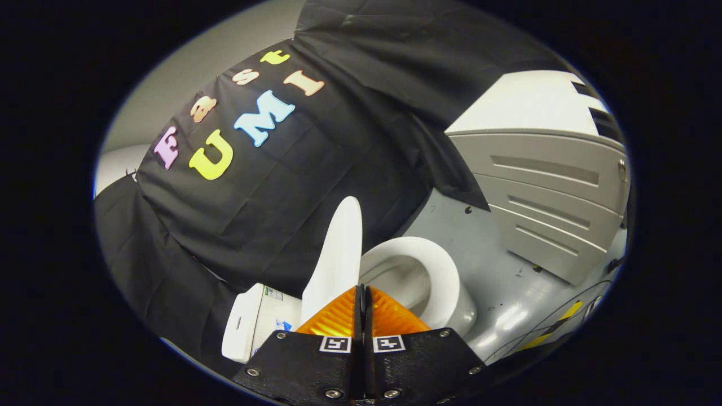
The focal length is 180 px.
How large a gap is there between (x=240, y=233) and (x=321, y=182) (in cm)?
60.1

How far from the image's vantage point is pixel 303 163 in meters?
0.988

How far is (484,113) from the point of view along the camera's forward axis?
24.2 centimetres

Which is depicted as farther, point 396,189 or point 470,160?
point 396,189

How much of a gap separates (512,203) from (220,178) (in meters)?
1.330

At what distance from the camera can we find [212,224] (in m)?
0.824

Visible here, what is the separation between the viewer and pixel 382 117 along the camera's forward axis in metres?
1.010

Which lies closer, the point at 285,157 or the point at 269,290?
the point at 269,290

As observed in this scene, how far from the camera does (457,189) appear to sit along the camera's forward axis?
97.9 cm

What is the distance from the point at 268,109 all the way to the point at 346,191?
0.809m

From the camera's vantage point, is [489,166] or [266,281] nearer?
[489,166]

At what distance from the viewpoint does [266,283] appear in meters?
0.932

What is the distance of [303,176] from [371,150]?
1.470ft

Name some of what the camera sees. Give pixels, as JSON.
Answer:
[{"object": "toilet lid", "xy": [337, 254]}]

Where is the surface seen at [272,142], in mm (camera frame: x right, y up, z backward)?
(-558, 465, -927)

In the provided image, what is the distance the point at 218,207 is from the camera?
33.20 inches

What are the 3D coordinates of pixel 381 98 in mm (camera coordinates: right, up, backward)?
(94, 789, -942)

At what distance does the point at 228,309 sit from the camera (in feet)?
2.160
